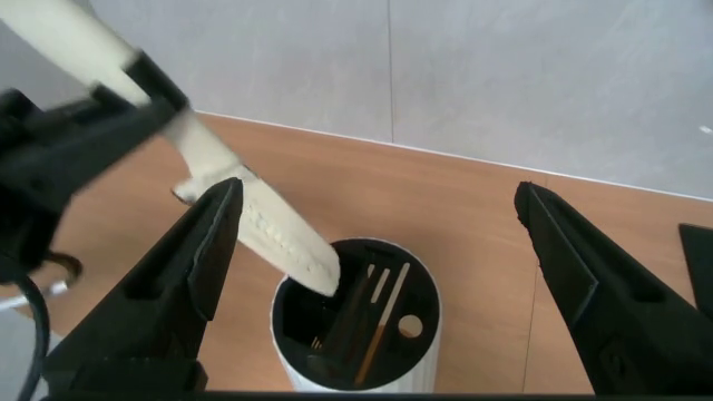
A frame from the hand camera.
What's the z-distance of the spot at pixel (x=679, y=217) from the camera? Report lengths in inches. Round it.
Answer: about 24 in
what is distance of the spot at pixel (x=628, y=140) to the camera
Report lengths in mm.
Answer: about 610 mm
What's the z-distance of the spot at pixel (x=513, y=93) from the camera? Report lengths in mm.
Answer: about 637 mm
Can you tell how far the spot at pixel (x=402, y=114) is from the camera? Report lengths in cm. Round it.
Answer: about 76 cm
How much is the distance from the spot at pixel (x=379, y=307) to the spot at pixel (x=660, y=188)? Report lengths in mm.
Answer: about 635 mm
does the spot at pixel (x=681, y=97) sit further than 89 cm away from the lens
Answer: nope
